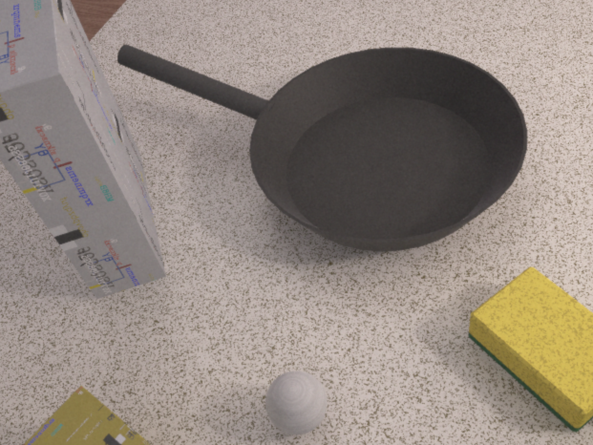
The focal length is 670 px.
the box seen at (59, 131) z-depth: 17.3 inches.
the spot at pixel (433, 414) range from camera: 18.6 inches.
estimated depth of the sponge seen at (555, 348): 18.0 inches.
the box seen at (59, 131) to the pan seen at (374, 142) straight line: 12.1 inches.
